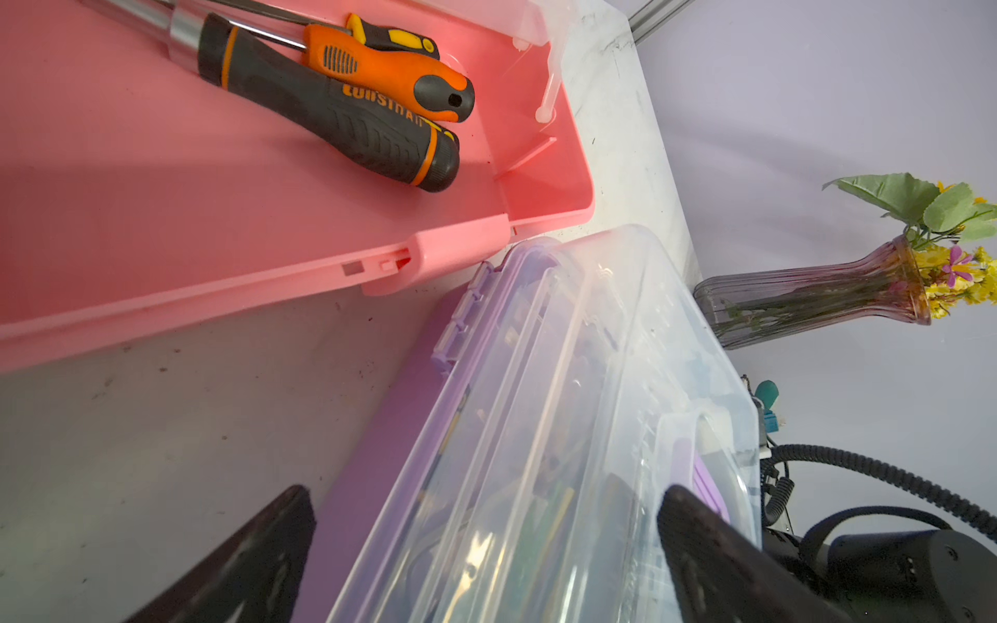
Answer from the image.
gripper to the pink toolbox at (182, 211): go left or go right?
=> Left.
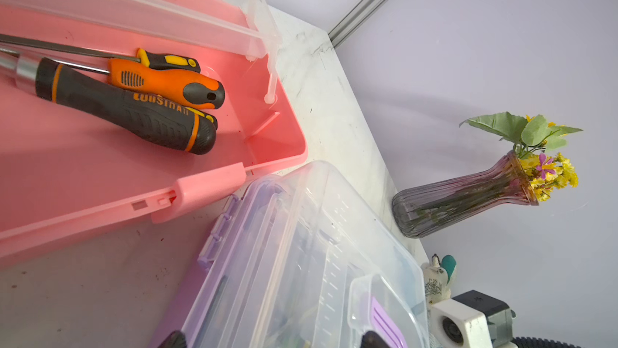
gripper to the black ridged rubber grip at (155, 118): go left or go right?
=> Left.
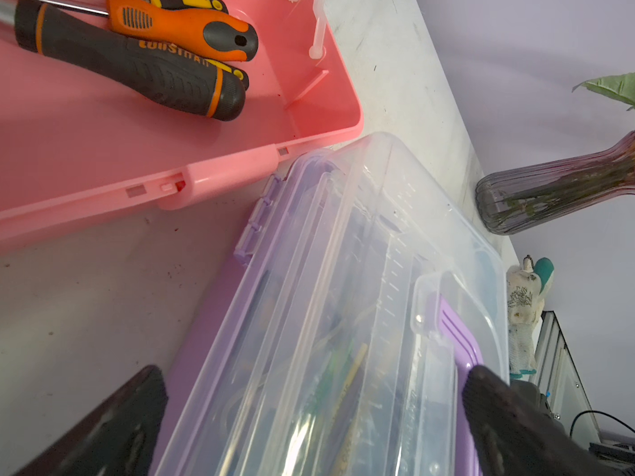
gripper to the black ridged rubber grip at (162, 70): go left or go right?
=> Left.
